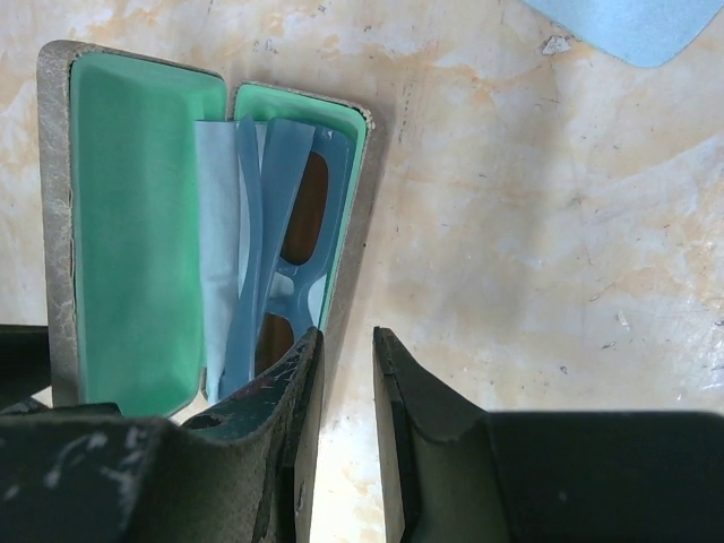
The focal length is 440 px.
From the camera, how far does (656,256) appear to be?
0.140 metres

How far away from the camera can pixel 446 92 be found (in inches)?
6.23

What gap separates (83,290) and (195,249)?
0.056 metres

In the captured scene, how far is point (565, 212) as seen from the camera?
0.149 m

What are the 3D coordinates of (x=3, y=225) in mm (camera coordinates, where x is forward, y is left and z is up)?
(320, 261, 36)

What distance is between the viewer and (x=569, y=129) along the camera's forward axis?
5.63 inches

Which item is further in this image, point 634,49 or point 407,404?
point 634,49

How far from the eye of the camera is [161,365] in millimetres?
205

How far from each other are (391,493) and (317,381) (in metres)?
0.045

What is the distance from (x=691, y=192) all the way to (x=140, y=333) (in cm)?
20.7

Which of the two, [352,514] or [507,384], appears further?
[352,514]

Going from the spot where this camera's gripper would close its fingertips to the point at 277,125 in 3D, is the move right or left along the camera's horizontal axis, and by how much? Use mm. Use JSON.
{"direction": "left", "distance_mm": 29}

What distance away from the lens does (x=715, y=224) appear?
0.431 ft

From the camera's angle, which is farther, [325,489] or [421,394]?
[325,489]

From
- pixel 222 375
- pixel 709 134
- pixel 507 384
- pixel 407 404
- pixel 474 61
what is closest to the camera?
pixel 407 404

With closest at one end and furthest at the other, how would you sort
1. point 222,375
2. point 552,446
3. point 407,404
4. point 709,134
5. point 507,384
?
point 552,446 < point 407,404 < point 709,134 < point 507,384 < point 222,375

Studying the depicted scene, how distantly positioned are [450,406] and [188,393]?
7.13 inches

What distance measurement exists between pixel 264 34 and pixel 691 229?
0.576 feet

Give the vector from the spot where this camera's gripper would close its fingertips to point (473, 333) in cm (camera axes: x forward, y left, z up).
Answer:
(2.5, -4.7, -0.3)

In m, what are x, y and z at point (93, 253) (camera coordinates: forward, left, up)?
(0.153, 0.094, 0.007)

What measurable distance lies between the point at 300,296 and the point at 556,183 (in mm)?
112

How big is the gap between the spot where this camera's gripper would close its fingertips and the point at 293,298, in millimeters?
56

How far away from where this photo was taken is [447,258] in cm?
17.2

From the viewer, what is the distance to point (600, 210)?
0.474 feet

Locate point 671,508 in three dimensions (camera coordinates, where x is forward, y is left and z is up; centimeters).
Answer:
(3.0, -2.1, -1.6)

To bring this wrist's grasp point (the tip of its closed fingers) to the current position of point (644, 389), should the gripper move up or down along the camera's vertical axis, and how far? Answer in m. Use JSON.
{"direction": "down", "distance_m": 0.019}

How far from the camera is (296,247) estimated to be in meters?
0.189
